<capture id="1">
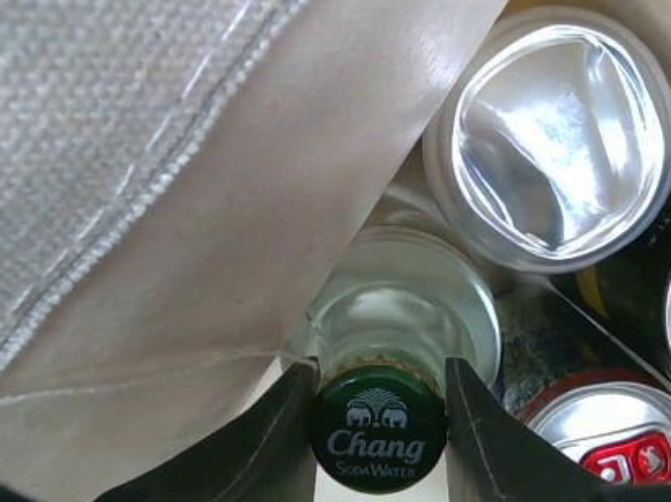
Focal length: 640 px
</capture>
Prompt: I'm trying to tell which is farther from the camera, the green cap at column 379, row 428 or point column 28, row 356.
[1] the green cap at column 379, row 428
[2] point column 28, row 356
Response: 1

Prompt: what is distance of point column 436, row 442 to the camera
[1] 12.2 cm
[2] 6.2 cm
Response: 1

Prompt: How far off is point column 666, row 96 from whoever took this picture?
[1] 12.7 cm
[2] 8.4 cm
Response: 1

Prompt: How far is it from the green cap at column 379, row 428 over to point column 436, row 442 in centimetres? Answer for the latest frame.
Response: 1.2 cm

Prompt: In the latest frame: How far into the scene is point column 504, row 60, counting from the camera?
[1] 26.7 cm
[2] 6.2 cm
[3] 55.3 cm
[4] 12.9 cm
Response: 4

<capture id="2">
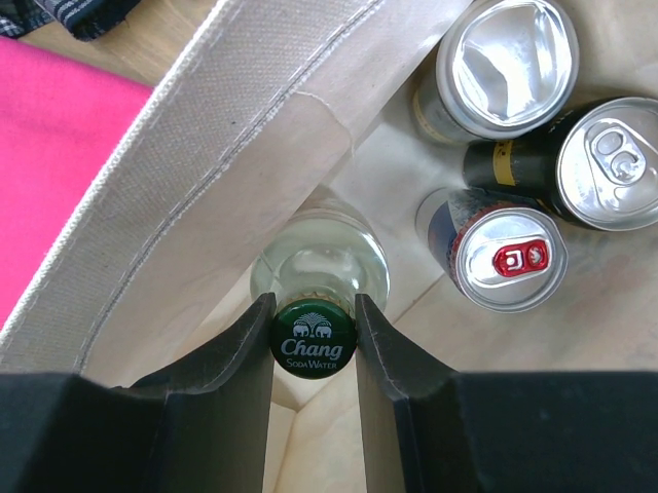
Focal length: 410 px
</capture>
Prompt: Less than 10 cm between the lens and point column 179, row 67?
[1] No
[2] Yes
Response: 2

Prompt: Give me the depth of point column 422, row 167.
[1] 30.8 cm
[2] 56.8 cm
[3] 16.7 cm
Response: 1

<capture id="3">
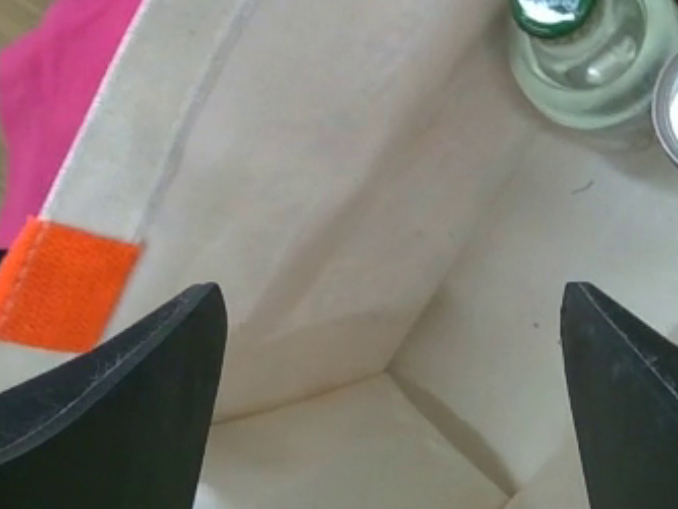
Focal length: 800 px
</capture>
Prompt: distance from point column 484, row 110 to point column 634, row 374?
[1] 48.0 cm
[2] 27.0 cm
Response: 2

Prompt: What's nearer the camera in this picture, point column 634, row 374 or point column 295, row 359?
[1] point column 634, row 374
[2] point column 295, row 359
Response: 1

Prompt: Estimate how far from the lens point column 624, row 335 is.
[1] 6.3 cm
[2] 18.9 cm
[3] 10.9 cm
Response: 3

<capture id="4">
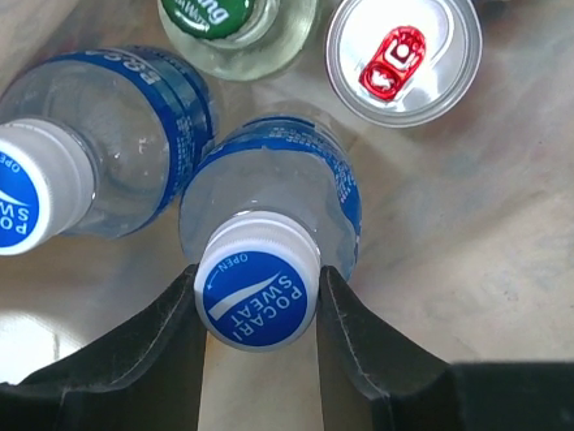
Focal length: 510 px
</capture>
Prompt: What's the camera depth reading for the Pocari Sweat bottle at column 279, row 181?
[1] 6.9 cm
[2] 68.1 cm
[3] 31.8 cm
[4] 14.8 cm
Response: 4

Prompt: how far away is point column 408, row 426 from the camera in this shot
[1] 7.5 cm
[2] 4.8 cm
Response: 2

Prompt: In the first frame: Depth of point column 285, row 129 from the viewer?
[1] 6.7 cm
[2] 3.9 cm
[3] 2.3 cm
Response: 1

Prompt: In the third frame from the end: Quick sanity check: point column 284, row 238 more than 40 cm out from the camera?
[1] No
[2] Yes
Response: 1

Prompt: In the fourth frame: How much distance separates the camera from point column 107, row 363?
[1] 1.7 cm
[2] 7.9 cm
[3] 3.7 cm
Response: 2

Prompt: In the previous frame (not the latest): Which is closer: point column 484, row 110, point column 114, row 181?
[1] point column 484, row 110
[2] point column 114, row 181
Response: 2

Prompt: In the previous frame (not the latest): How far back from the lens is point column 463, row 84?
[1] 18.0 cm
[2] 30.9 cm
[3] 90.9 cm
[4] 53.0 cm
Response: 2

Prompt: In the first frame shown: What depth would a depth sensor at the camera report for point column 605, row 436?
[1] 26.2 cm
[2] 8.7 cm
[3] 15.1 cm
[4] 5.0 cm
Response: 3

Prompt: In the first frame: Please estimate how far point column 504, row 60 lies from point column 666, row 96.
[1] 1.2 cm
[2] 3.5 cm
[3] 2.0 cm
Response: 2

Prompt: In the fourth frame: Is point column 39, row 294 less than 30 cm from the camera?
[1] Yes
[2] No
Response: 1

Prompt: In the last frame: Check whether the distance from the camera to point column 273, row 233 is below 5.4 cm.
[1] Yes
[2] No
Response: 2

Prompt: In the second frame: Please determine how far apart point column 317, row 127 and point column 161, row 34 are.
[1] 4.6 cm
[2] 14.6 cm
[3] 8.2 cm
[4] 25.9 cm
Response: 4

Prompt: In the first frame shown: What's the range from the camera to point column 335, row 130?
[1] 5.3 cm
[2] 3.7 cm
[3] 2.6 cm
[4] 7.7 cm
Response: 4

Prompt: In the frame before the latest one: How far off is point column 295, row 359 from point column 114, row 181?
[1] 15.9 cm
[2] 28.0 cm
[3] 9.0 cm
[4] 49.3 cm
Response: 1

